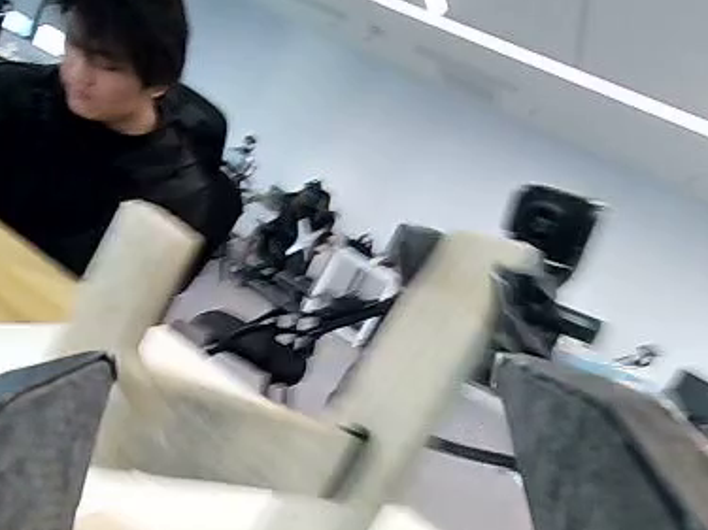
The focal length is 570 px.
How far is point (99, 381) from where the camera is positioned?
8.6cm

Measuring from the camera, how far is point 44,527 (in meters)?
0.067

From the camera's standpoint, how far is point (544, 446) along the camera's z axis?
8.1 cm

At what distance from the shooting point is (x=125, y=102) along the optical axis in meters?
0.884

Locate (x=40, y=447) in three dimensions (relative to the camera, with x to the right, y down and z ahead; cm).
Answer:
(-3.9, 2.3, 6.6)

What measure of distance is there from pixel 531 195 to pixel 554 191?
12 mm

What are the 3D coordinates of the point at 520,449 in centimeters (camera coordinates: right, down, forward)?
(2.6, 2.9, 9.1)

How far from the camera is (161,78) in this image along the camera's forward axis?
89.3 cm

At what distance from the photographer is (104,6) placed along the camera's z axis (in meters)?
0.846

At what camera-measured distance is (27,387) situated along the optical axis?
6.6 cm

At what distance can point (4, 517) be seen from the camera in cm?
5.8

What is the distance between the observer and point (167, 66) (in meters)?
0.890

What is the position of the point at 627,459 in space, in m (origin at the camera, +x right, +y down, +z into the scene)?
(0.029, 0.021, 0.064)
